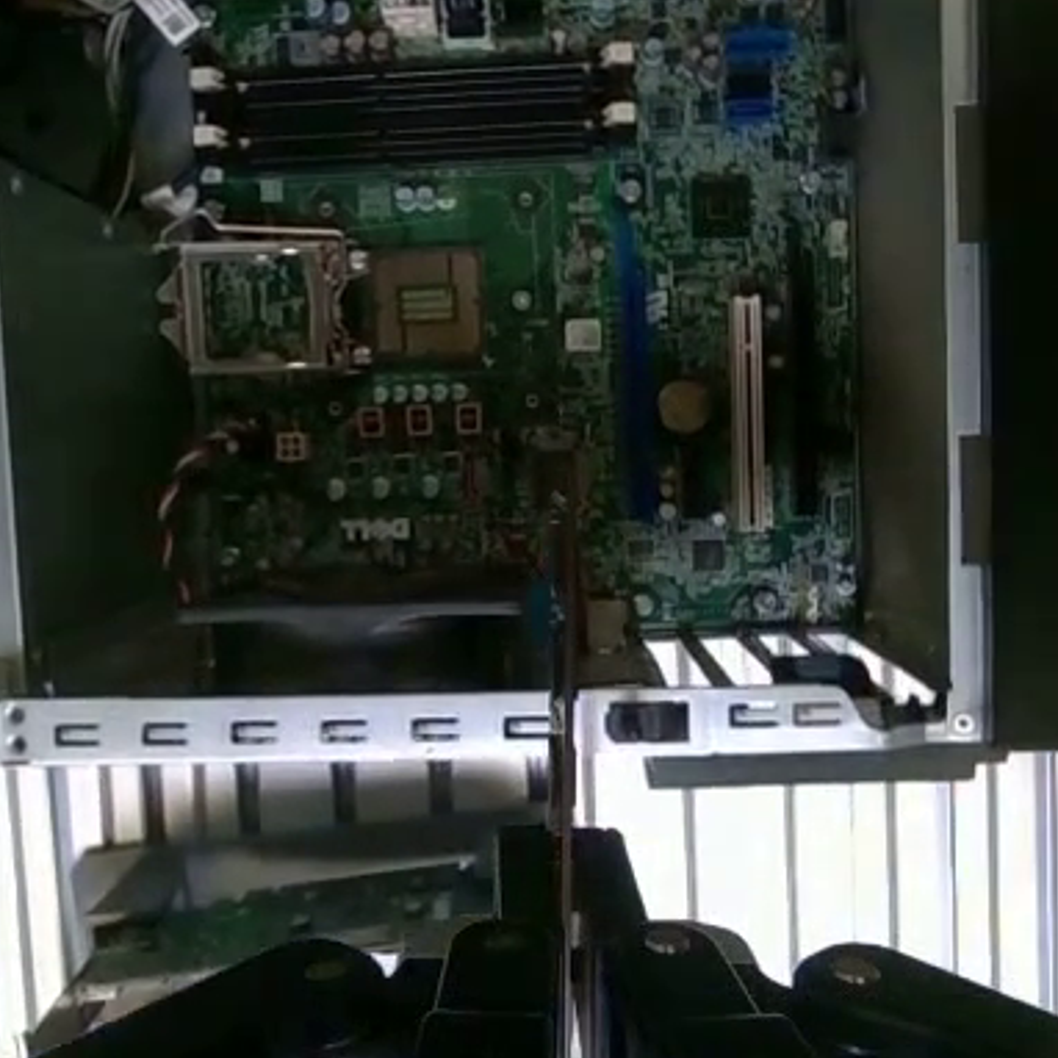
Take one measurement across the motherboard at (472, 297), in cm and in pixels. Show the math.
Physical size ≈ 24.1 cm
Opposite edges: (196, 296), (855, 299)
Size in pixels = sqrt((855 - 196)^2 + (299 - 296)^2) = 659 px
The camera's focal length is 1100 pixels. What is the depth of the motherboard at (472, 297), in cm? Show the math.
Depth = focal length * physical size / size in pixels = 1100 * 24.1 / 659 = 40.2 cm
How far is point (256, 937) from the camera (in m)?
0.39
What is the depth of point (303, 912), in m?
0.40
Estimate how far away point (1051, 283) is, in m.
0.25
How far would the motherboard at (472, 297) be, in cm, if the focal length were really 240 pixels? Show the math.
Depth = focal length * physical size / size in pixels = 240 * 24.1 / 659 = 8.8 cm
